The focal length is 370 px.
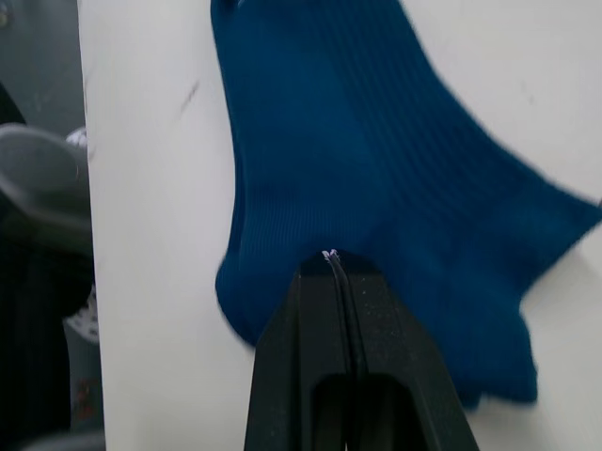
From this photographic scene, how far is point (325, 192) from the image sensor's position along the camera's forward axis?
114mm

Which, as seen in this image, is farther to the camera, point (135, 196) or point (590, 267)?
point (135, 196)

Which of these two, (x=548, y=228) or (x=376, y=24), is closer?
(x=548, y=228)

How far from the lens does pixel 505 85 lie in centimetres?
13.3

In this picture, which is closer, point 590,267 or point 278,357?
point 278,357

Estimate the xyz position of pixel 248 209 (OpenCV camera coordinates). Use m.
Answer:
(-0.017, -0.005, 0.117)

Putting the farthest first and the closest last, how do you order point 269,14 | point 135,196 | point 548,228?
point 269,14, point 135,196, point 548,228

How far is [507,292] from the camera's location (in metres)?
0.097

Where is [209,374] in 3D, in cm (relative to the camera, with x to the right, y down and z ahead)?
(-2.5, 4.1, 10.0)

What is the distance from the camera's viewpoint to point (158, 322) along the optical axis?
0.108m

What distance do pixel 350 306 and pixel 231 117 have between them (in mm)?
93

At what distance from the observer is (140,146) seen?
0.449 feet

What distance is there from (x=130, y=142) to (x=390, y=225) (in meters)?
0.101

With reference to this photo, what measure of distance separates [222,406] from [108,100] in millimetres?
126

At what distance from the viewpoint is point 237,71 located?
0.141 meters

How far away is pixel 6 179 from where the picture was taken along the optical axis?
0.267 m

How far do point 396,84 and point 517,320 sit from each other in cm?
8.8

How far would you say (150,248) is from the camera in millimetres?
118

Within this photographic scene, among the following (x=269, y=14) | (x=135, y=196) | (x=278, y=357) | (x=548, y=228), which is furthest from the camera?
(x=269, y=14)

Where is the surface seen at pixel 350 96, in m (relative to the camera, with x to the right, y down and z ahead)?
(0.018, -0.047, 0.133)

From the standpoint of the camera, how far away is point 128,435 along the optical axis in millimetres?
96

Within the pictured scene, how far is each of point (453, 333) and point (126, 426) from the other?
0.089 m

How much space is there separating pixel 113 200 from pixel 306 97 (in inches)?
3.06
